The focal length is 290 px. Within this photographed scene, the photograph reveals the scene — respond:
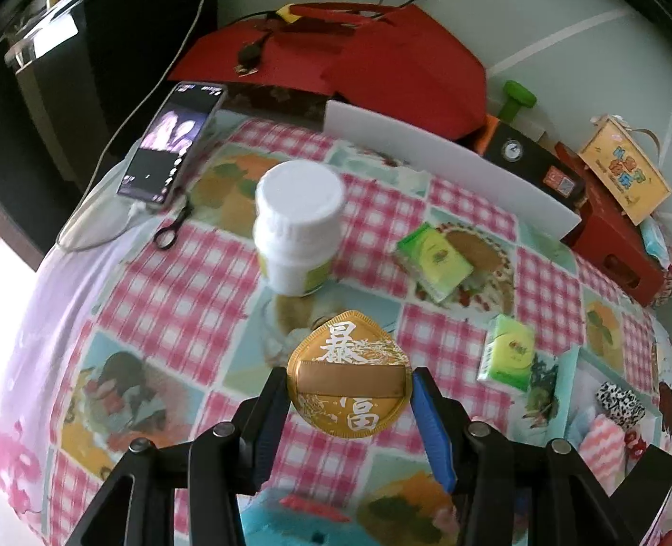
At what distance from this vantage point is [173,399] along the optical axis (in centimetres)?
17.6

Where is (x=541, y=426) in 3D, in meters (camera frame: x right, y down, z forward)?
(0.197, 0.143, 0.199)

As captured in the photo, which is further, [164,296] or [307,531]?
[164,296]

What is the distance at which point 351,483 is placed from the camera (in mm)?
166

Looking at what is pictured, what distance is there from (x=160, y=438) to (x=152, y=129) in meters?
0.313

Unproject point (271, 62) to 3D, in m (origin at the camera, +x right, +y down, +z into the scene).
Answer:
(-0.101, -0.325, 0.356)

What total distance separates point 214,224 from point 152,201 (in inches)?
3.12

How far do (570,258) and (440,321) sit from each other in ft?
0.833

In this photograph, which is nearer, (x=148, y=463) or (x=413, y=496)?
(x=148, y=463)

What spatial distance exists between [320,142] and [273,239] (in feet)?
0.690

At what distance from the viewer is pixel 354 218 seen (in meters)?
0.280

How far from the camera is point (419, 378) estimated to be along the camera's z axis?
0.101 metres

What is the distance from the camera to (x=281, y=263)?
0.180 metres

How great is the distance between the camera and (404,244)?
0.247 metres

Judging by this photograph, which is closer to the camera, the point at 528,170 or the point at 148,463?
the point at 148,463

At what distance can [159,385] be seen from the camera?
7.01 inches

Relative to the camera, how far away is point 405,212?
29.1 cm
